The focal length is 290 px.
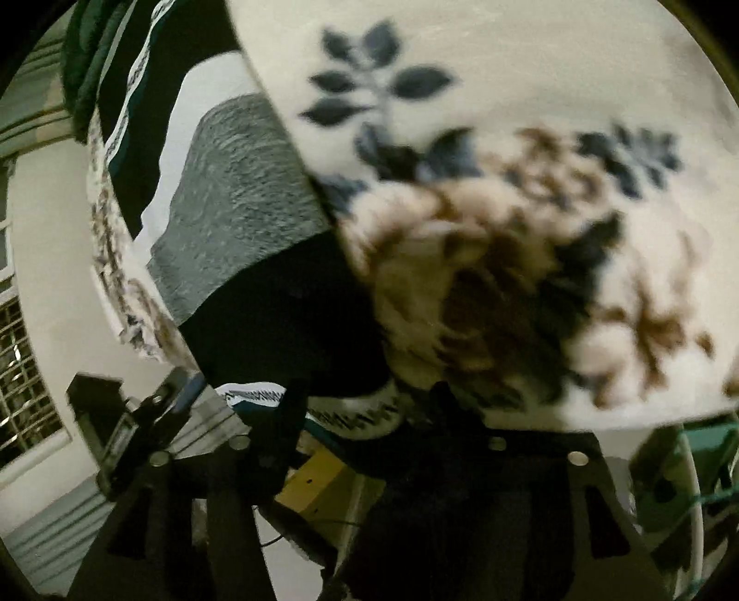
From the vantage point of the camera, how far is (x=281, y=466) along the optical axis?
72mm
